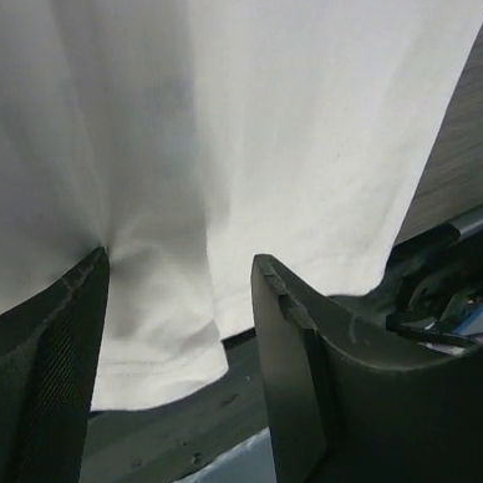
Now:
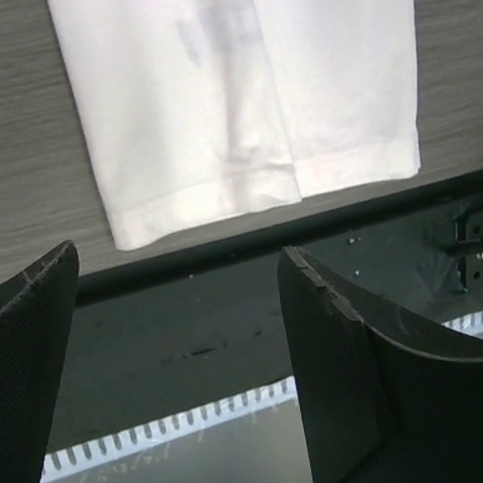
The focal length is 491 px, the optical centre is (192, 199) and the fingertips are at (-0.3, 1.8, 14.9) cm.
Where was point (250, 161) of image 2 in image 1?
[156, 348]
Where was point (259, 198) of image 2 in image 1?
[166, 389]
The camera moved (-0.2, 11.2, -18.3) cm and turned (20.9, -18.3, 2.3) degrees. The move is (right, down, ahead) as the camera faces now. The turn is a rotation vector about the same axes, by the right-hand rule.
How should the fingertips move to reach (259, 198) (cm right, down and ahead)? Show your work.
Same point in image 1: (166, 389)
Lens distortion: small
With the camera's turn undone = (166, 389) rotated by (-20.9, 18.3, -2.3) degrees = (357, 657)
Parallax in y = 657 − 198 = 459 px
Pixels from centre = 657 − 199 = 458 px
Depth = (focal length × move down − pixels from centre × move ahead) / parallax = (491 × 11.2 − 458 × (-18.3)) / 459 = (5499.2 − (-8381.4)) / 459 = 13880.6 / 459 = 30.2 cm
Right of the camera = (x − centre x) × depth / focal length = (259 − 192) × 30.2 / 491 = 4.1 cm
Down from the camera = (y − centre y) × depth / focal length = (198 − 199) × 30.2 / 491 = -0.1 cm
Offset = (right, down, depth) − fingertips = (4.1, -0.1, 30.2) − (-0.3, 1.8, 14.9) = (4.4, -1.9, 15.3) cm
Between the fingers? no
